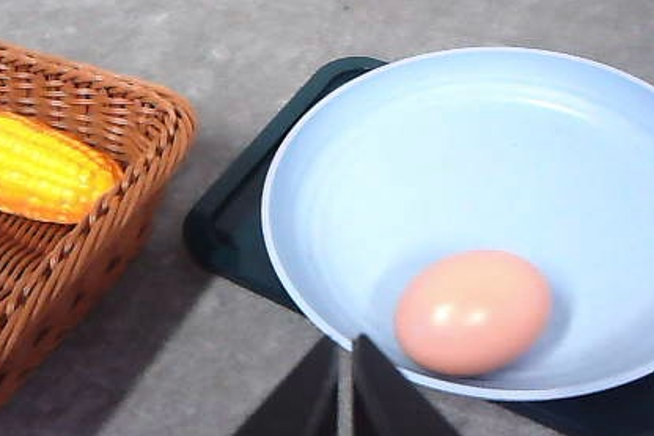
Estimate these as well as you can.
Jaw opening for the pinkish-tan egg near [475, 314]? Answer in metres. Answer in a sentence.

From the image, the width of the pinkish-tan egg near [475, 314] is estimated at 0.06 m.

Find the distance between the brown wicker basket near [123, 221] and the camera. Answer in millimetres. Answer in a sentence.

The brown wicker basket near [123, 221] lies at roughly 275 mm from the camera.

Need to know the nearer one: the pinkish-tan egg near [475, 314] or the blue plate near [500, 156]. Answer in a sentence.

From the camera's viewpoint, the closer of the pinkish-tan egg near [475, 314] and the blue plate near [500, 156] is the pinkish-tan egg.

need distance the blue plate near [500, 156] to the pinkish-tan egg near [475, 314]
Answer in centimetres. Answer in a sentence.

The pinkish-tan egg near [475, 314] lies at a distance from the blue plate near [500, 156] of about 12 cm.

